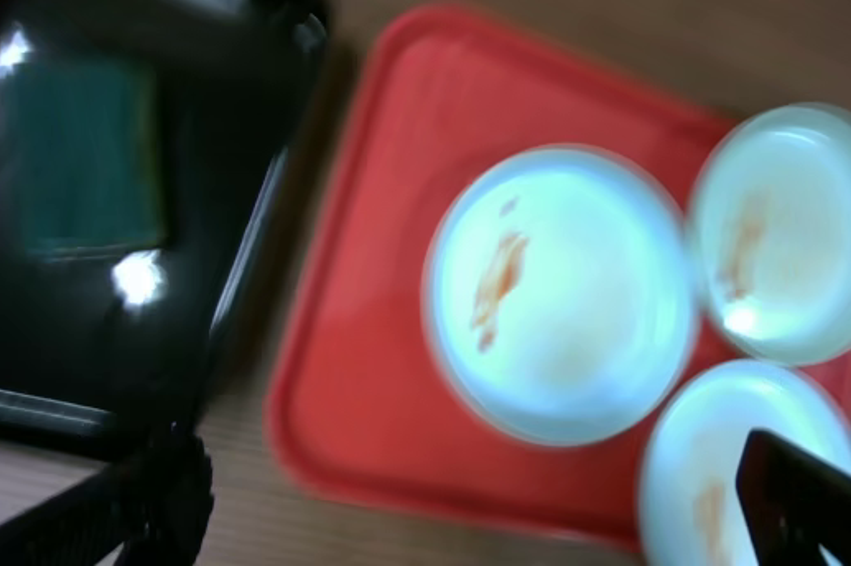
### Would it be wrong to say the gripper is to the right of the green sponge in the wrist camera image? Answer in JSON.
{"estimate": "no"}

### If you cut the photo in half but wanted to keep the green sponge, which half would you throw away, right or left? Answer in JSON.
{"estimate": "right"}

